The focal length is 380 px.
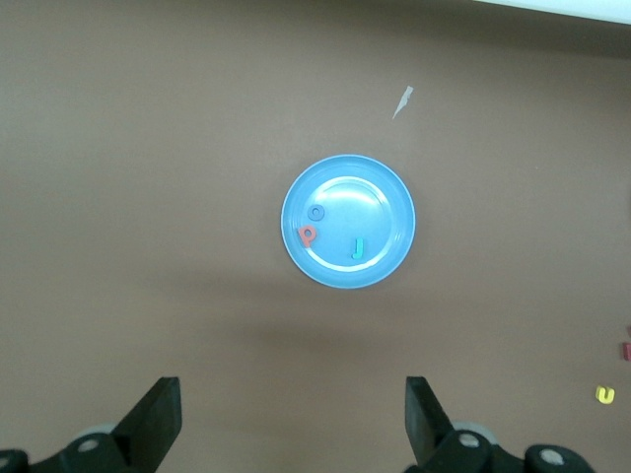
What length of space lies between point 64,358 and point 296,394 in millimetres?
374

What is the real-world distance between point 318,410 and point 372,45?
566 mm

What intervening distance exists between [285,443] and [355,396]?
0.138 metres

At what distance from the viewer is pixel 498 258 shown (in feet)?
1.931

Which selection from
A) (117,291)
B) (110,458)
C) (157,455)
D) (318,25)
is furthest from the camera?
(117,291)

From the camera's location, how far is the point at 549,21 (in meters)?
0.555

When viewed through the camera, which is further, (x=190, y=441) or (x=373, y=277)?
(x=190, y=441)

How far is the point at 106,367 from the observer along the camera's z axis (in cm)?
60.4

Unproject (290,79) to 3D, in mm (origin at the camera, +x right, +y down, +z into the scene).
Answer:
(-42, -240, 565)

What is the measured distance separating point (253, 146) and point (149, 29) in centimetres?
22.9

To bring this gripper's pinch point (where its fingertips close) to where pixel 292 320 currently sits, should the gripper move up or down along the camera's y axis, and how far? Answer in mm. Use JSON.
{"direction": "down", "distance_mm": 62}

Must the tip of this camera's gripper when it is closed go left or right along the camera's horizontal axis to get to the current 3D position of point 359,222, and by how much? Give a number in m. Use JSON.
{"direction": "right", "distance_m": 0.072}

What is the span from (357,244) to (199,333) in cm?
28.3

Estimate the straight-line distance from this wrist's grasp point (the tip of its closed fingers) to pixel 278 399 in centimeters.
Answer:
48.5

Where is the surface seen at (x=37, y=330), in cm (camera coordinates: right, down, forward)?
(-44.4, 14.2, 59.9)

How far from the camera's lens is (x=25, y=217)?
0.584m

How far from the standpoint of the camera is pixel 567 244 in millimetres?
587

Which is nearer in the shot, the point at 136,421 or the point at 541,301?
the point at 136,421

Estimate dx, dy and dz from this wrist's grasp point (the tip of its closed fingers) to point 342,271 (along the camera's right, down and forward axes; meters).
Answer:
(0.047, -0.016, 0.416)

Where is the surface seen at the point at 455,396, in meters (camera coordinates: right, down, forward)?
(0.218, 0.249, 0.606)

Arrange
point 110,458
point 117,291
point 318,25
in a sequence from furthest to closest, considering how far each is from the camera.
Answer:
point 117,291, point 318,25, point 110,458

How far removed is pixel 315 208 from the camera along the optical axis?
57.4 cm

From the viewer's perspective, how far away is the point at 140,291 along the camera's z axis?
1.948 feet

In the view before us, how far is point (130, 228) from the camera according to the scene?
58.5 centimetres

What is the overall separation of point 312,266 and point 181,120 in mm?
294

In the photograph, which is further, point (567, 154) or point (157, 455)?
point (567, 154)

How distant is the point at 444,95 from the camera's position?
56.7 cm
